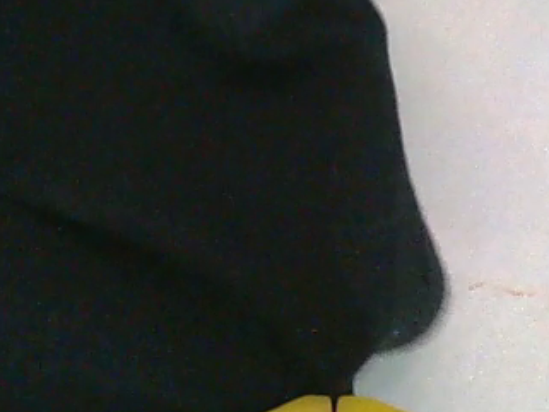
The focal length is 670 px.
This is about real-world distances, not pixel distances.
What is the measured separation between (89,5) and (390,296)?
0.12m

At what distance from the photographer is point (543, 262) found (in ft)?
0.52

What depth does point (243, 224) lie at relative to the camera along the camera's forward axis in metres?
0.15

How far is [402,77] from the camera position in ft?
0.60

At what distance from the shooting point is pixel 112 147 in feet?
0.56

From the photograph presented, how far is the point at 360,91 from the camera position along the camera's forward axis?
159 mm

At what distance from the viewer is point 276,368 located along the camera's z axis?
0.481ft

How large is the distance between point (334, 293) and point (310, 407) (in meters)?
0.05

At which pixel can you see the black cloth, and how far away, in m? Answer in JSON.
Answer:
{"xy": [35, 117], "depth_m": 0.176}

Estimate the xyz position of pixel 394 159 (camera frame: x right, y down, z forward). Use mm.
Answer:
(27, -11, 152)

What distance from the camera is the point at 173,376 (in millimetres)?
151

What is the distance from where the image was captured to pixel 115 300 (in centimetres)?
16.0

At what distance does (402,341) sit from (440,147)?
0.178 feet

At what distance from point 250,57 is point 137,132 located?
1.35 inches

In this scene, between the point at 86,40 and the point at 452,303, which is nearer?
the point at 452,303

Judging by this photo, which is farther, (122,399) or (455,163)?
(455,163)

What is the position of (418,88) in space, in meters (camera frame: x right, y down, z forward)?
(0.039, -0.032, 0.180)
